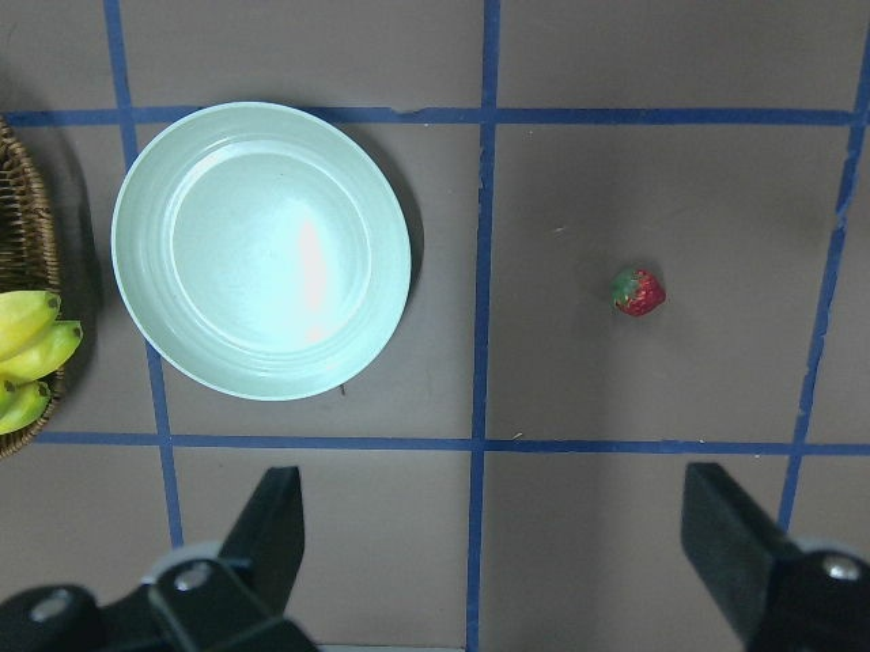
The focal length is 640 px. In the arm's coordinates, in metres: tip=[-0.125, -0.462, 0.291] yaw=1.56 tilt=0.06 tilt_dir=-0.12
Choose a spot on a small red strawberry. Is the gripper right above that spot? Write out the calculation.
Small red strawberry: pixel (635, 291)
Where the gripper would land: (474, 269)
Gap right in the picture ≈ 0.104 m
Gap up in the picture ≈ -0.011 m
Picture right, in the arm's axes = (cos(yaw), sin(yaw)) = (cos(1.56), sin(1.56)) = (0.011, 1.000)
Picture up, in the arm's axes = (-sin(yaw), cos(yaw)) = (-1.000, 0.011)
Move = gap right × picture right + gap up × picture up = 0.104 × (0.011, 1.000) + (-0.011) × (-1.000, 0.011) = (0.012, 0.104) m
Goal = tip + move = (-0.125, -0.462) + (0.012, 0.104) = (-0.113, -0.358) m
Distance to move = √(0.012² + 0.104²) = 0.105 m
Lined up (within 0.02 m)? 0.105 ≥ 0.02, so no
